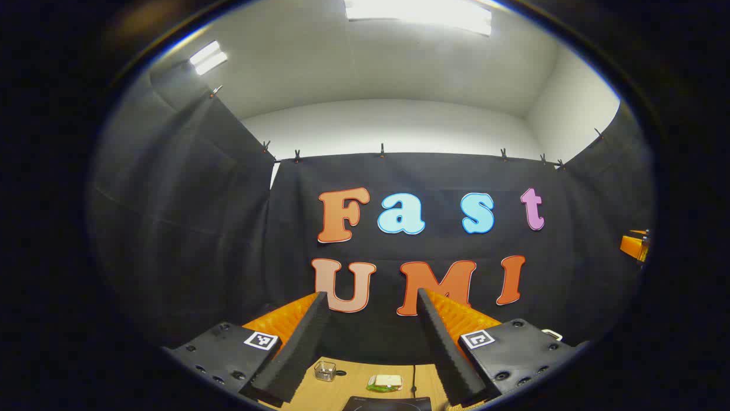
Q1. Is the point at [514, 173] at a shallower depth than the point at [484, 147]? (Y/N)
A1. Y

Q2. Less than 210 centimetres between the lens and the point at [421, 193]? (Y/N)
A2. Y

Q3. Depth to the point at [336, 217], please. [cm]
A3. From where the picture was taken, the point at [336, 217] is about 90.1 centimetres away.

